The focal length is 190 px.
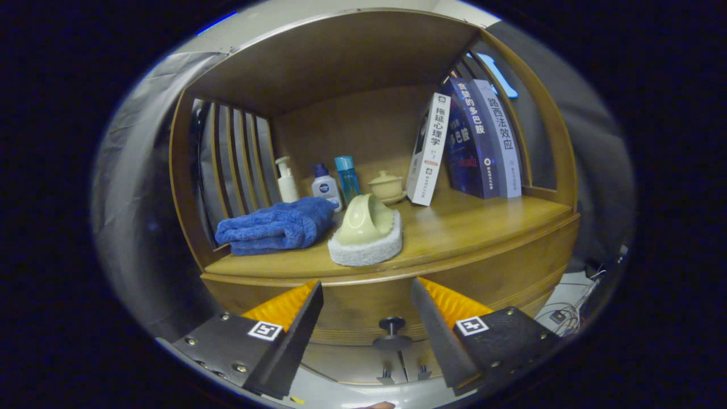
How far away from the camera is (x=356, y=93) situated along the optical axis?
43.0cm

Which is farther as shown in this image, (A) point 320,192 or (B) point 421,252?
(A) point 320,192

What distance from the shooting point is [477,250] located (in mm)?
146

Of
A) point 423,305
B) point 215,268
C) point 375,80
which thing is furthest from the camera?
point 375,80

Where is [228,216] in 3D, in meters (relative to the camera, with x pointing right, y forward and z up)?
(-0.255, 0.270, -0.008)

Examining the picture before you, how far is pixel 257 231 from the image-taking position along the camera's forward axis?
0.701ft

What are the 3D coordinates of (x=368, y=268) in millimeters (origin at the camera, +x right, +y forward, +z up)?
(1, 156, -57)

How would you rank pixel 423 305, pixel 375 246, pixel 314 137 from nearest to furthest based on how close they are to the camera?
pixel 423 305 → pixel 375 246 → pixel 314 137

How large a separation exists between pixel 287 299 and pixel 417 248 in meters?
0.124

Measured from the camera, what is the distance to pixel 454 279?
141 mm

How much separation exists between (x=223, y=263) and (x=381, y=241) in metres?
0.245

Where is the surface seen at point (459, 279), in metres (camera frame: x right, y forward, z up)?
(0.081, 0.141, -0.068)

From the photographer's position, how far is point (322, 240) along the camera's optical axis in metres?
0.252

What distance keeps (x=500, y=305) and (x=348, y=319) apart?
0.550ft

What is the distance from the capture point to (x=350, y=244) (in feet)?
0.518

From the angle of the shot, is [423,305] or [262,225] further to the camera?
[262,225]

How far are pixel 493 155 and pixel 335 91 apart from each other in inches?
16.84

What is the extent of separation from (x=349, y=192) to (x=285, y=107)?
1.151 feet

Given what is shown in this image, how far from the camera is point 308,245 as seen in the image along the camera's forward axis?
0.744 feet

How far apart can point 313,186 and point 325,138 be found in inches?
6.67

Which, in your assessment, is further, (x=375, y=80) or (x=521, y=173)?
(x=375, y=80)

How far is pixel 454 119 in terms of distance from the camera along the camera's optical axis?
0.293 meters

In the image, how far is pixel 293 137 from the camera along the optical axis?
472 mm
